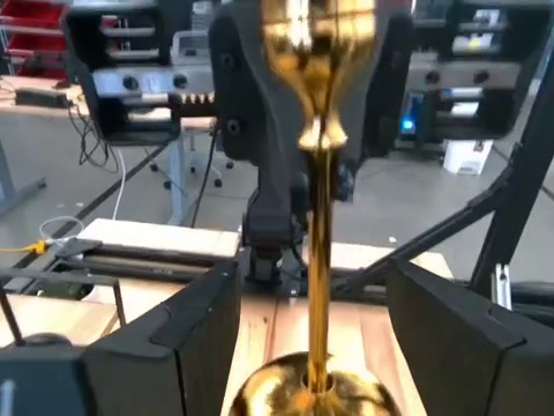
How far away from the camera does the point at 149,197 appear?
271.3 centimetres

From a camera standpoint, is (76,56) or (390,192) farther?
(390,192)

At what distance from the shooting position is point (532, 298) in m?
0.636

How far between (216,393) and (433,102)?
0.481ft

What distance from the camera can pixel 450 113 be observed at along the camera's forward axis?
0.167 meters

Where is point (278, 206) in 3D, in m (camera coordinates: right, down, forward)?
(0.003, -0.002, 0.565)

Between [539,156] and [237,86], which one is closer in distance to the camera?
[237,86]

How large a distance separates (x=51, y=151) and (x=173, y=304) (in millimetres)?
3894

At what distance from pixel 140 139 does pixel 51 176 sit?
327.6 cm

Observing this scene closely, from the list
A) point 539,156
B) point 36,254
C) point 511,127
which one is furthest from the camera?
point 36,254

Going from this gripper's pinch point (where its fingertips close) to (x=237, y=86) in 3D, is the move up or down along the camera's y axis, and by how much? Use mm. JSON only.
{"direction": "up", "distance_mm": 65}

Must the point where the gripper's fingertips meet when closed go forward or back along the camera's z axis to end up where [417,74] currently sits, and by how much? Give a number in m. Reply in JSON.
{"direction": "forward", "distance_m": 0.043}

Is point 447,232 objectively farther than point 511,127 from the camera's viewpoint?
Yes

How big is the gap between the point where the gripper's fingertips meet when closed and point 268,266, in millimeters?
518

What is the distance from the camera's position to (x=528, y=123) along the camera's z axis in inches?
19.89

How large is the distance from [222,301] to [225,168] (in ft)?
10.770

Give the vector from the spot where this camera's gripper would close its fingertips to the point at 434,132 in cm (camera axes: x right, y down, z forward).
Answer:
(5.8, -5.4, 5.6)

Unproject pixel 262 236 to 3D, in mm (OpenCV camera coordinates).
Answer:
(-22, 43, 569)

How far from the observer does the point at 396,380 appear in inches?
19.76

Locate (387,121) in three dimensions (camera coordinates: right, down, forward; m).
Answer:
(0.043, -0.034, 0.146)

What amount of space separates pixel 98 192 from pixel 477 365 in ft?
9.971

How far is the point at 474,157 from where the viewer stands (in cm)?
356.9

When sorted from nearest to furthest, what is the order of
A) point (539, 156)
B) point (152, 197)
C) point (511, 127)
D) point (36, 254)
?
point (511, 127)
point (539, 156)
point (36, 254)
point (152, 197)

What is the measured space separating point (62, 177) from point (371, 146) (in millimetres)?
3290

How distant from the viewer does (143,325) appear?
2.62 inches

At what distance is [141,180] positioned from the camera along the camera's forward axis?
2.938 metres

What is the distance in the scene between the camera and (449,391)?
0.073 metres
